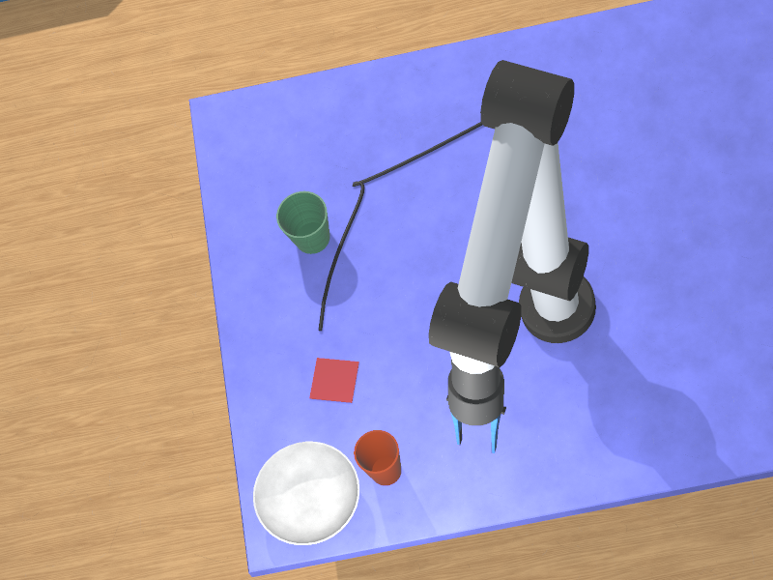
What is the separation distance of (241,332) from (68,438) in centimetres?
86.8

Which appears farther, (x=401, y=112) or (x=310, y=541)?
(x=401, y=112)

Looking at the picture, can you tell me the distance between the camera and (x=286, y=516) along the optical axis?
11.294 ft

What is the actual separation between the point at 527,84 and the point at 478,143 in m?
0.746

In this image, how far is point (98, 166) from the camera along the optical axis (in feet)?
14.965

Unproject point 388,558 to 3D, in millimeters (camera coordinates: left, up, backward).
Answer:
(-5, -510, -4121)

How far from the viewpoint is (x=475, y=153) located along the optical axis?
3647 millimetres

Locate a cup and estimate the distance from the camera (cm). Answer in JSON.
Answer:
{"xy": [304, 221], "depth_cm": 363.6}

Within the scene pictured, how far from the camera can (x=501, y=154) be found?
293.3 cm

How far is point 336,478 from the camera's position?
3.450 meters

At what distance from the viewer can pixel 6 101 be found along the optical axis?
4.662 meters

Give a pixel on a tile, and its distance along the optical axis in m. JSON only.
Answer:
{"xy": [334, 380], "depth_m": 3.524}

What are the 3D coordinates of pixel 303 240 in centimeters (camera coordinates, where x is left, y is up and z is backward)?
(13.5, 8.1, -354.6)

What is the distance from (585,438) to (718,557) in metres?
0.721

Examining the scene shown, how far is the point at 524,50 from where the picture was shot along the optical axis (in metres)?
3.709

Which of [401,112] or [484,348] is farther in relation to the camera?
[401,112]

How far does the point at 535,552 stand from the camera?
407.9 centimetres

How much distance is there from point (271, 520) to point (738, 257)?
0.860 m
